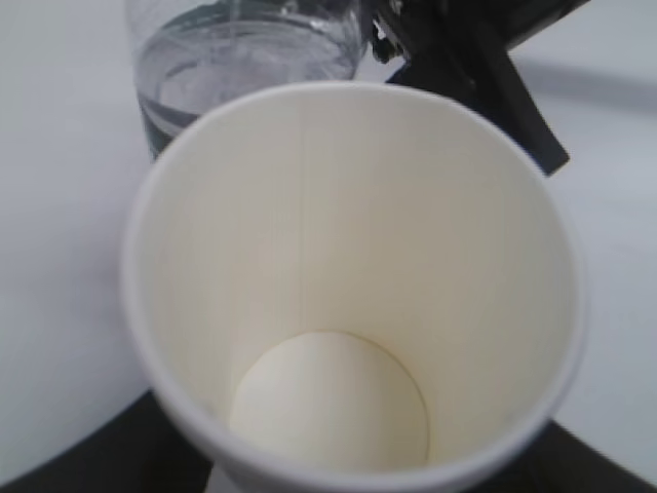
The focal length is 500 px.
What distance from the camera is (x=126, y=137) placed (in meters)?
0.294

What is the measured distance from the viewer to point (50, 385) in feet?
0.595

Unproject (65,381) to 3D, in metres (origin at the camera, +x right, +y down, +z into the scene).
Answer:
(-0.094, 0.054, 0.183)

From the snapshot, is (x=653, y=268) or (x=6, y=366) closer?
(x=6, y=366)

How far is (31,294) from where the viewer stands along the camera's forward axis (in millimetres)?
210

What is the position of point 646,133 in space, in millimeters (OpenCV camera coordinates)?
(195, -59, 313)

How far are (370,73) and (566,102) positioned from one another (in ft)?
0.436

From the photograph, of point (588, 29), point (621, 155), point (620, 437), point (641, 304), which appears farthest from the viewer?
point (588, 29)

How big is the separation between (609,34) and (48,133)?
425 millimetres

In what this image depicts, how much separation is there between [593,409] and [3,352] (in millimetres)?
217

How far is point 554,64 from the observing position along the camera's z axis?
1.239 ft

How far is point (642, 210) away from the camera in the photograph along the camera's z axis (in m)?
0.261

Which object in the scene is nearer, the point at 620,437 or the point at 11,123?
the point at 620,437

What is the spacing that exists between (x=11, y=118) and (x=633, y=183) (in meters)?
0.357

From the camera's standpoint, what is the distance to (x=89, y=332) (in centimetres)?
19.8

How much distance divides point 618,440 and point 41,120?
32.9 cm

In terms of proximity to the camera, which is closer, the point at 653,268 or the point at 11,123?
the point at 653,268

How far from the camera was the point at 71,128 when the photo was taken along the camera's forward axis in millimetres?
298

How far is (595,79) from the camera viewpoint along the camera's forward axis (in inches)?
14.26

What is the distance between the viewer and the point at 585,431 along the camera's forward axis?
17.6cm

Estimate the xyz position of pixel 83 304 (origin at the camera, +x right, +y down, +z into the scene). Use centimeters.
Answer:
(-10.0, 3.1, 20.8)

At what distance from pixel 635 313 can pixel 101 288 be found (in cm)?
22.5

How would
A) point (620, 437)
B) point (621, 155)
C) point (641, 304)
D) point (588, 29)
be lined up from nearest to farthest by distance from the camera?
1. point (620, 437)
2. point (641, 304)
3. point (621, 155)
4. point (588, 29)
